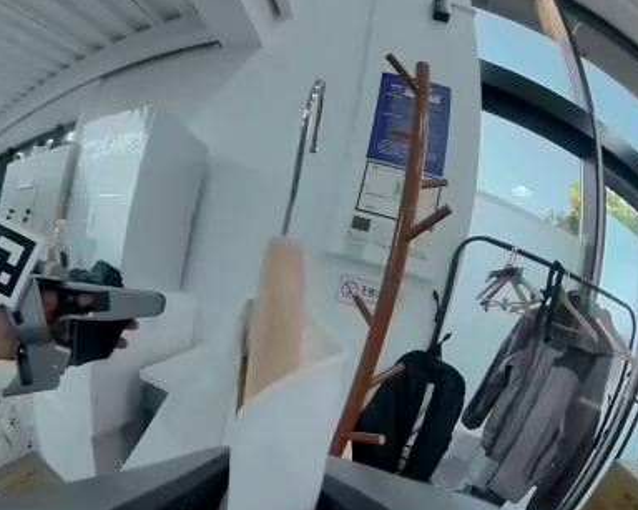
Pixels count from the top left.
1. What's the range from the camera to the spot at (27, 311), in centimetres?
About 10.9 cm
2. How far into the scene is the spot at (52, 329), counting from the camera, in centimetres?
About 13.5 cm
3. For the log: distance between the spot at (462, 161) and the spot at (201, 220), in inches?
About 44.4 in
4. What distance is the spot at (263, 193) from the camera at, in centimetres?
About 107.6 cm
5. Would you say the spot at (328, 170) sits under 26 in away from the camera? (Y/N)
N
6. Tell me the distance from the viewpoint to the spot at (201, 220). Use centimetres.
About 108.1 cm
